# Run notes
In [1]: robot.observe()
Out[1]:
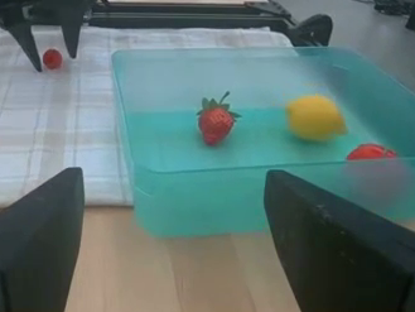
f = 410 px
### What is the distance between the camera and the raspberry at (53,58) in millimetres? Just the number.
468

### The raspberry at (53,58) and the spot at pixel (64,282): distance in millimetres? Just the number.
436

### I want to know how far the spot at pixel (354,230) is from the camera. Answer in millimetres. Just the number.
78

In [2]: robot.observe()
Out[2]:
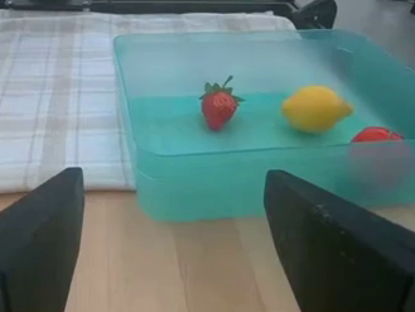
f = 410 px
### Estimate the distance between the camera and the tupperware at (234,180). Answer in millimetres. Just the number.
281

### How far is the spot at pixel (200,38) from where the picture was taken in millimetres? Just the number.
409

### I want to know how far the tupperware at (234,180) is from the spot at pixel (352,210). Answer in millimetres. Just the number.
194

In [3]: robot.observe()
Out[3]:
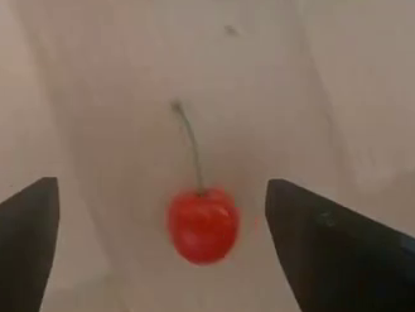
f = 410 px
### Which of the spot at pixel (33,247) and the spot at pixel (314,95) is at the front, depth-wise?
spot at pixel (33,247)

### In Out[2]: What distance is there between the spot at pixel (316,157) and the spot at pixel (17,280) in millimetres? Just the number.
244

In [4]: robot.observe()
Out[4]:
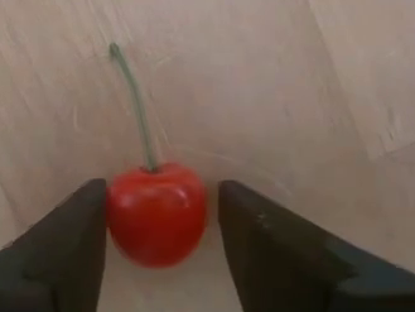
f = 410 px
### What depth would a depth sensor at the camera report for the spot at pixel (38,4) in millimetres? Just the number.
101

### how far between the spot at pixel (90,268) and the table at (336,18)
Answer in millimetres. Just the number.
88

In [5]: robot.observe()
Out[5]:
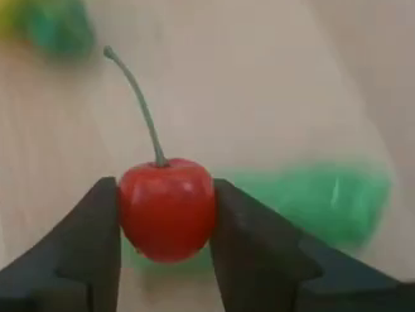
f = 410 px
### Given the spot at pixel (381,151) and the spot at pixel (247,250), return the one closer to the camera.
spot at pixel (247,250)

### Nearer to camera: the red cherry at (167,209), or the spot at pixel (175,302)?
red cherry at (167,209)

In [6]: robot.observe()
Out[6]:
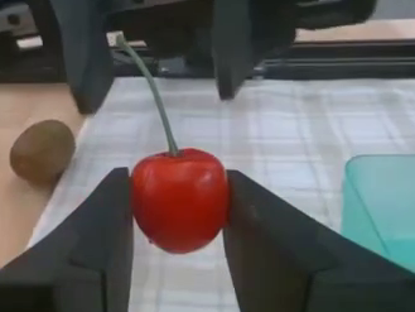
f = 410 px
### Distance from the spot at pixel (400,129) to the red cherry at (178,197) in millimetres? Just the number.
383

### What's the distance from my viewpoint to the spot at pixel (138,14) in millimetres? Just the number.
184

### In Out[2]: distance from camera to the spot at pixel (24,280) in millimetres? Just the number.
65

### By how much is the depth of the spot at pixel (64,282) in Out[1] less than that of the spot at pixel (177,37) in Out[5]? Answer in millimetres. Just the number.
76

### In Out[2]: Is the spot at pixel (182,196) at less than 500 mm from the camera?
yes

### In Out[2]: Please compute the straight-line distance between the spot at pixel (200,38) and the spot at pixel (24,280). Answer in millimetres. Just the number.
372

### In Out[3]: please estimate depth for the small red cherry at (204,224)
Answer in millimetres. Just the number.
142

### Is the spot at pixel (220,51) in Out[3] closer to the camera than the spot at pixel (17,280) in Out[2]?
no

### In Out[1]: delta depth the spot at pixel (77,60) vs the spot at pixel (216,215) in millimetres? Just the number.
204

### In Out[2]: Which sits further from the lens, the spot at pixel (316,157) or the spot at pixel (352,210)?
spot at pixel (316,157)

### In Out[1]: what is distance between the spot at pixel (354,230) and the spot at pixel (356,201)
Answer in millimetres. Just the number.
256

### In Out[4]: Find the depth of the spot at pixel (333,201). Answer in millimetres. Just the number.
120

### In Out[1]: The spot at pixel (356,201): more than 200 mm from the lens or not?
yes

